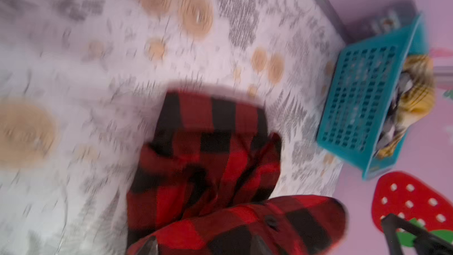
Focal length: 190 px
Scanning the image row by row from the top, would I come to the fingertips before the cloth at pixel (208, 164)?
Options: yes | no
no
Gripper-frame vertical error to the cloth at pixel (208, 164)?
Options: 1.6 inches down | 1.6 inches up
1.6 inches down
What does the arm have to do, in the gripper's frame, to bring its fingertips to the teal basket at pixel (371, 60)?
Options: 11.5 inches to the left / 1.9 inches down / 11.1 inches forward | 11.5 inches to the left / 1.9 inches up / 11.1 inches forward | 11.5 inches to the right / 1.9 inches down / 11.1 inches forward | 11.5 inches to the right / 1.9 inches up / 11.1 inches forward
11.5 inches to the right / 1.9 inches up / 11.1 inches forward
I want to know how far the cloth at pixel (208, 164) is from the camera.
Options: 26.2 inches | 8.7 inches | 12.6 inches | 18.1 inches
8.7 inches
